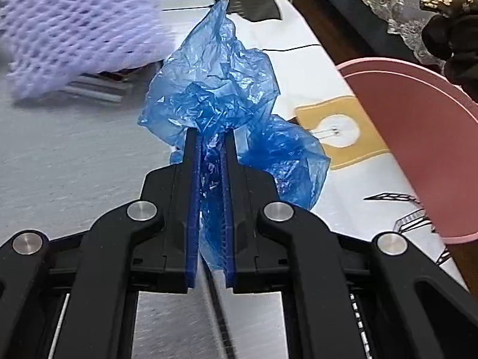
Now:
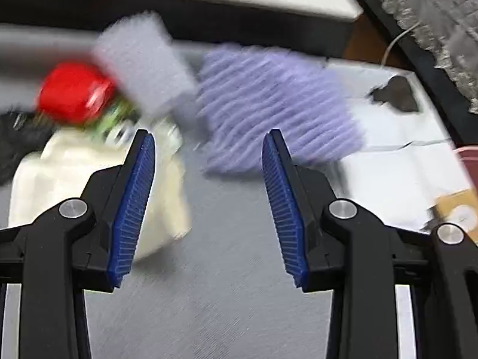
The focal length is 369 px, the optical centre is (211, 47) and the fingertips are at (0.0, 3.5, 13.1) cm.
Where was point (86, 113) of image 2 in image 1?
out of view
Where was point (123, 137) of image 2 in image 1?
out of view
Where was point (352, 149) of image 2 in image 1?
[154, 48]
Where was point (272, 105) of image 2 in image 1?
[67, 16]
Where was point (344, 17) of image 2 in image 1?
out of view
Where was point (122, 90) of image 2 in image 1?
out of view
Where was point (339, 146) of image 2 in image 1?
[138, 47]
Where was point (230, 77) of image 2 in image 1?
out of view
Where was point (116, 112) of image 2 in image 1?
out of view
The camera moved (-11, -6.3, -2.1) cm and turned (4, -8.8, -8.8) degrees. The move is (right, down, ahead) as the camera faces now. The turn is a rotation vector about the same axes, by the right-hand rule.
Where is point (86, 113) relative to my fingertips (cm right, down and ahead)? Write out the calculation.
In image 1: out of view, so can't triangulate
Estimated depth ≈ 27.9 cm
Right of the camera ≈ -9.9 cm
Down from the camera ≈ 5.3 cm
From the fingertips = (right, down, depth) − fingertips = (-9.9, 5.3, 27.9) − (0.0, 3.5, 13.1) = (-9.9, 1.8, 14.8) cm
Would the fingertips close on that exact spot? no
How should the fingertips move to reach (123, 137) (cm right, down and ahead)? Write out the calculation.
In image 1: out of view, so can't triangulate
Estimated depth ≈ 28.2 cm
Right of the camera ≈ -7.0 cm
Down from the camera ≈ 7.2 cm
From the fingertips = (right, down, depth) − fingertips = (-7.0, 7.2, 28.2) − (0.0, 3.5, 13.1) = (-7.0, 3.7, 15.1) cm
Would the fingertips close on that exact spot? no
